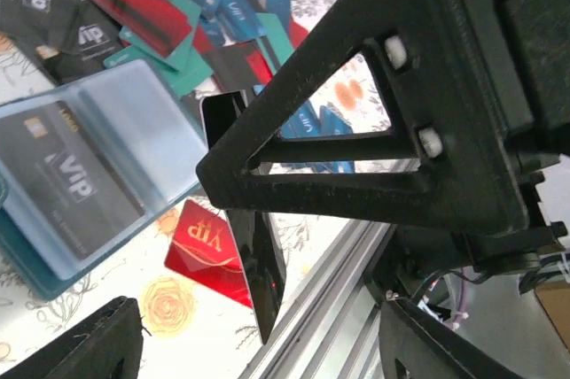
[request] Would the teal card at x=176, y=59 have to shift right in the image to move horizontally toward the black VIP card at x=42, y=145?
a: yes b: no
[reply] b
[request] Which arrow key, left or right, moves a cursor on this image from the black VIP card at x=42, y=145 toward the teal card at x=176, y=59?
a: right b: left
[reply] a
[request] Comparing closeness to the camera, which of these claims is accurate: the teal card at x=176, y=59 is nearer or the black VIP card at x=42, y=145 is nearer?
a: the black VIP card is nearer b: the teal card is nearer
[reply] a
